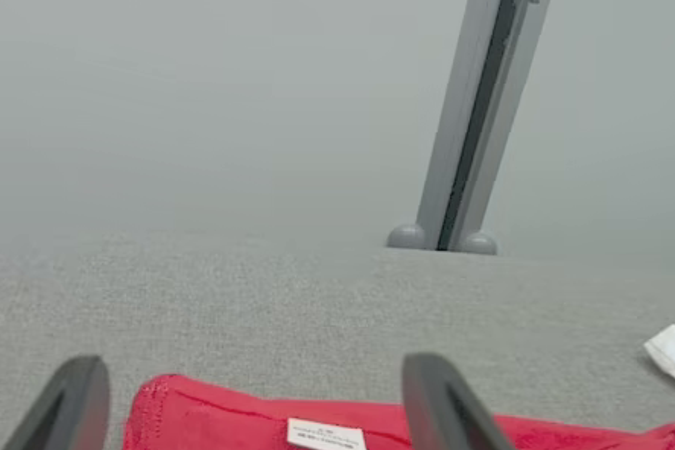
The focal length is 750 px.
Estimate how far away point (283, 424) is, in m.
0.267
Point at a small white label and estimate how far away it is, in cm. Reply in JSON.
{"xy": [336, 440], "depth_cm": 24.8}
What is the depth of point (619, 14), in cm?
66.6
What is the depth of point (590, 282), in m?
0.433
